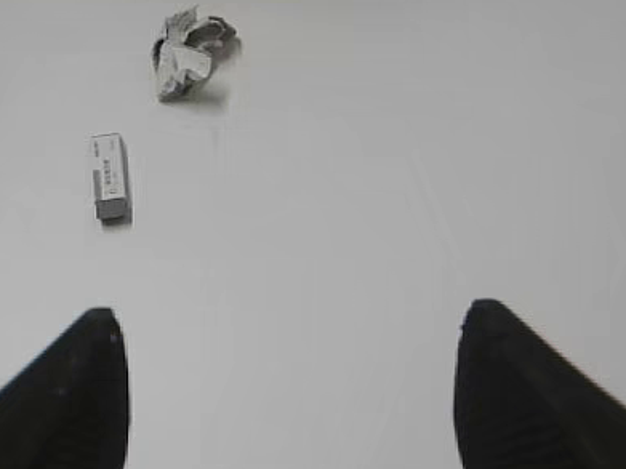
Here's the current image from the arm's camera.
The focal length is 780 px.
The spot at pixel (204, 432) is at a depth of 34.4cm.
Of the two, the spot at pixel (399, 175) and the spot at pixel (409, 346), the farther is the spot at pixel (399, 175).
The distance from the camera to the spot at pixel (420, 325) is 37.9cm.
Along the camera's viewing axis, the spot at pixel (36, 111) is 44.6cm out.
